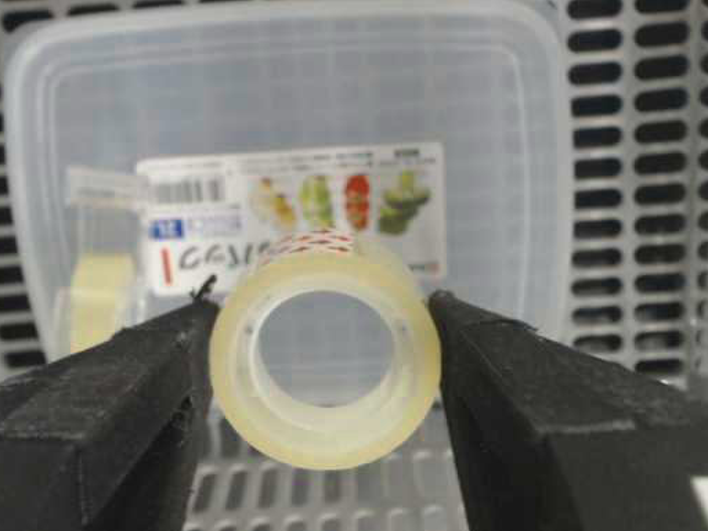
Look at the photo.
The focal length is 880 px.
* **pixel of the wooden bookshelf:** Not in view
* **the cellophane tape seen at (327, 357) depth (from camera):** 35.4cm
